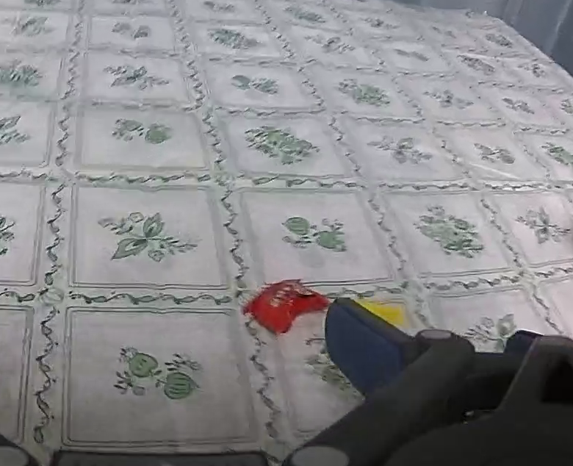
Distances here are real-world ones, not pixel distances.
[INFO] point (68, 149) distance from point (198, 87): 13.0 cm
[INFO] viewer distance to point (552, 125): 53.4 cm
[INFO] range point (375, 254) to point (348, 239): 1.9 cm
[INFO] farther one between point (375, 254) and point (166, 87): point (166, 87)
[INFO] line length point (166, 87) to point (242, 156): 9.6 cm
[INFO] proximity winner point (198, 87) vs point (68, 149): point (68, 149)
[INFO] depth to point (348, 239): 33.4 cm
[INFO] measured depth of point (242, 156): 36.6 cm
